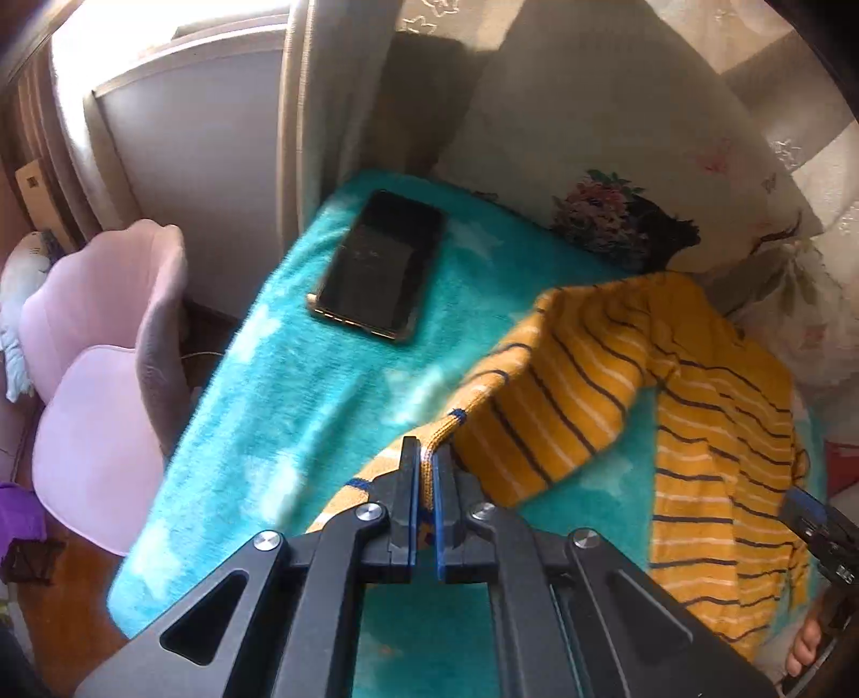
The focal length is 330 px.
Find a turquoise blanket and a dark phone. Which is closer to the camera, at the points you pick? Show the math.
Turquoise blanket: at (279, 387), depth ≈ 18.7 cm
Dark phone: at (379, 266), depth ≈ 24.5 cm
Depths: 18.7 < 24.5
Closer to the camera: turquoise blanket
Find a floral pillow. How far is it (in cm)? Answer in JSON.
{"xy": [618, 177], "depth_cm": 21.3}
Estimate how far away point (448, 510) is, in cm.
8.0
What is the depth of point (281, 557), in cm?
6.1
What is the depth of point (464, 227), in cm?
29.9
